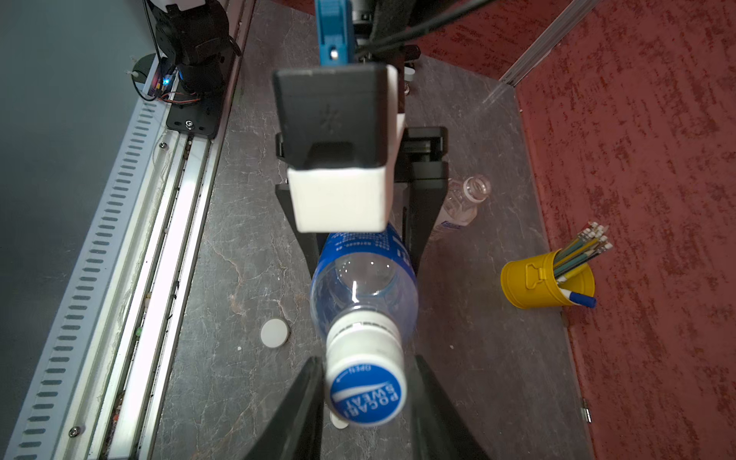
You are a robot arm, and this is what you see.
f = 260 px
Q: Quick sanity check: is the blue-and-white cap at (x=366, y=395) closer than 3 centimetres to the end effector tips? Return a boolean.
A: True
